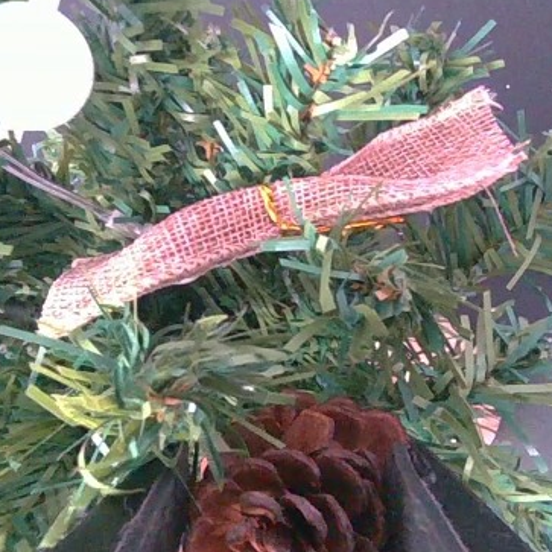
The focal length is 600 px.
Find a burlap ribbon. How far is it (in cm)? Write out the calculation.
Position in the image: (429, 163)
Endpoints: (42, 317), (501, 131)
Apparent size = √((501 - 42)² + (317 - 131)²) = 495 px
Actual size ≈ 11.0 cm
Depth = focal length × actual size / apparent size = 600 × 11.0 / 495 = 13.3 cm
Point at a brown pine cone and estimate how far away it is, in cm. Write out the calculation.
Position in the image: (282, 551)
Endpoints: (196, 500), (386, 526)
Apparent size = √((386 - 196)² + (526 - 500)²) = 192 px
Actual size ≈ 2.8 cm
Depth = focal length × actual size / apparent size = 600 × 2.8 / 192 = 8.8 cm
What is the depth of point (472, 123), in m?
0.14
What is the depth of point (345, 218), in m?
0.11
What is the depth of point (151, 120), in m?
0.13
